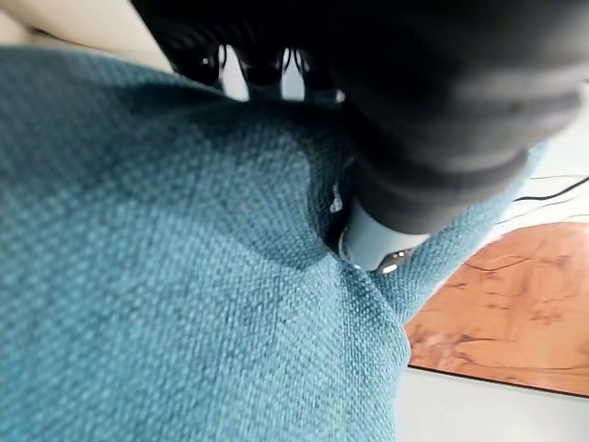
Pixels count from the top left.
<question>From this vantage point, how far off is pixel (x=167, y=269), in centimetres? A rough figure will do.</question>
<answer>8 centimetres or so.</answer>
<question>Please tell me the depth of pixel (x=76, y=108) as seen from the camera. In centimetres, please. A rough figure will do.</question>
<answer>Maybe 7 centimetres.</answer>
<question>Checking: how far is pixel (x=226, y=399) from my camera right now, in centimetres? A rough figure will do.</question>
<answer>9 centimetres, roughly.</answer>
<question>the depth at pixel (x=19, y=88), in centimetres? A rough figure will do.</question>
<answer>Around 7 centimetres.</answer>
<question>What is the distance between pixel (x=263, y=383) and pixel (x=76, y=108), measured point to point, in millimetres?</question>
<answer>Around 94 millimetres.</answer>
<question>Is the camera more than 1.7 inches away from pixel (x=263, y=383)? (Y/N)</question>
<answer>Y.</answer>
